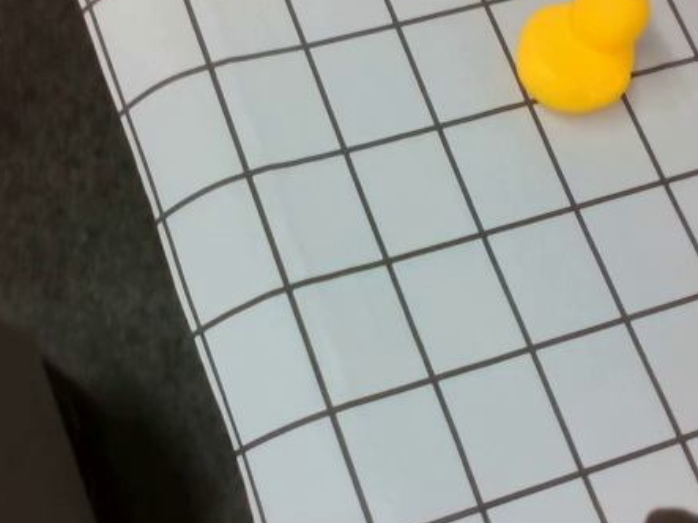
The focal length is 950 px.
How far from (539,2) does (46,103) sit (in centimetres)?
98.5

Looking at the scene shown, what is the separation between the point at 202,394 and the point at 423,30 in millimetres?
837

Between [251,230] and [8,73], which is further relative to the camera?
[8,73]

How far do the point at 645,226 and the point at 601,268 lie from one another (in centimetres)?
2.7

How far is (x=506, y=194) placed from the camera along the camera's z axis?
0.39 m

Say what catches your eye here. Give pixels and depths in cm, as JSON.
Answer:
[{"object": "gridded mat", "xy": [460, 322], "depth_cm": 36.3}, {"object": "yellow duck", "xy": [585, 40], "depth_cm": 38.4}]

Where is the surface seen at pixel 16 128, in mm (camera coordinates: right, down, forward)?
(-436, -175, 1255)

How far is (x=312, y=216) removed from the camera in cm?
36.9

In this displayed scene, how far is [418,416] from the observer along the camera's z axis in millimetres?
348

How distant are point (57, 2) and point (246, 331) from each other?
3.625 feet

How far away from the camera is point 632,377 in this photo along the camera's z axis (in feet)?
1.20

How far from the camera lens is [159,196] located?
14.27 inches

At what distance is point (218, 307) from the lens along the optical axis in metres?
0.35

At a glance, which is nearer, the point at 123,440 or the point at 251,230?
the point at 251,230

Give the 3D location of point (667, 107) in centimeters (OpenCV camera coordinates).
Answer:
(13.3, -6.4, 41.0)

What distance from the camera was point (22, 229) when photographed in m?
1.21

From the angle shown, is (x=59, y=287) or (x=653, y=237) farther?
(x=59, y=287)

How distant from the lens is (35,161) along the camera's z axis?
4.082 ft
